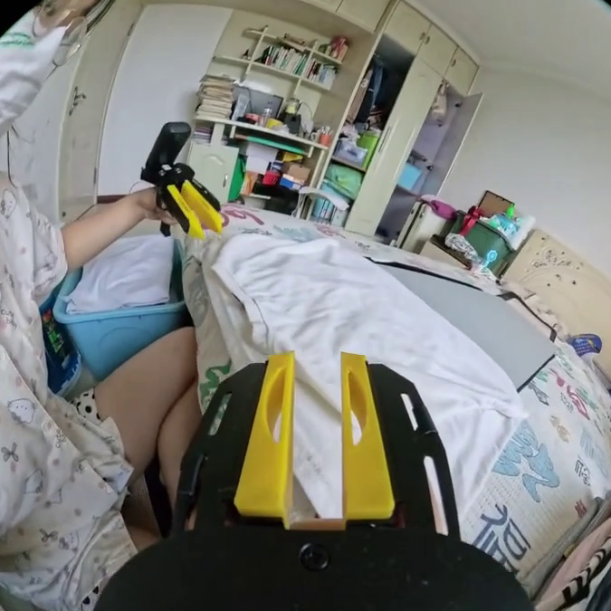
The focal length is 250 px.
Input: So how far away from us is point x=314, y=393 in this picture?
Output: 0.288 metres
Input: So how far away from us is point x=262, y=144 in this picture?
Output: 3.052 metres
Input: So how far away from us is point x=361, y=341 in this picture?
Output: 0.368 metres
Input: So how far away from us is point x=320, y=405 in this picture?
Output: 0.275 metres
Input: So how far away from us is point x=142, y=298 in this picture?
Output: 0.835 metres
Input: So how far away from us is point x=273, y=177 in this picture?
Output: 3.382 metres
